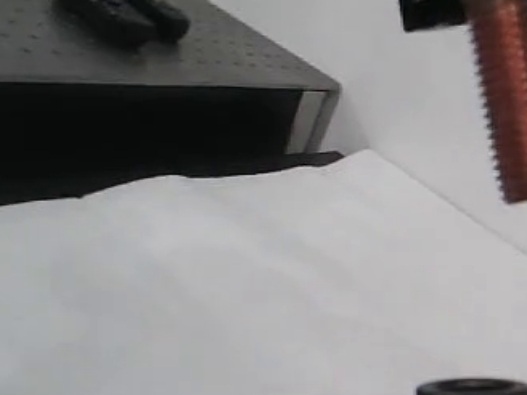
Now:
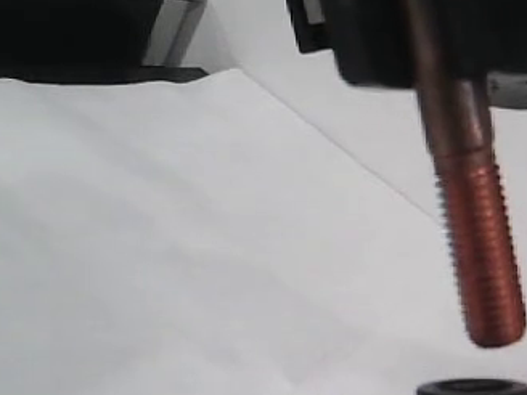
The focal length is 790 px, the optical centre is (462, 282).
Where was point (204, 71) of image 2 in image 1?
[340, 154]
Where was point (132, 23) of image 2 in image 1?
[276, 118]
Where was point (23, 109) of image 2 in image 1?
[184, 200]
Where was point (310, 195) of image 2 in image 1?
[439, 260]
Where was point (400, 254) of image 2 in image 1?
out of view
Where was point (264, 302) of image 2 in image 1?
[397, 364]
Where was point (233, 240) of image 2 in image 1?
[368, 306]
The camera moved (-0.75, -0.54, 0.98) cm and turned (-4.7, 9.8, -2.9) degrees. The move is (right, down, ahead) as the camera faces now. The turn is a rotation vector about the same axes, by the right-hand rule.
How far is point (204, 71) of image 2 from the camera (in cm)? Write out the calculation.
Same point in image 1: (340, 154)
Lens distortion: small
Corrected for the turn = (340, 154) rotated by (4.7, -9.8, 2.9) degrees = (202, 69)
Disparity in x = 202 - 204 = -2 px, too small to triangulate
Estimated depth: about 80.9 cm
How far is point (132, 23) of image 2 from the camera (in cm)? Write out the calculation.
Same point in image 1: (276, 118)
Lens distortion: small
Corrected for the turn = (276, 118) rotated by (4.7, -9.8, 2.9) degrees = (131, 24)
Disparity in x = 131 - 132 = -1 px, too small to triangulate
Estimated depth: about 73.5 cm
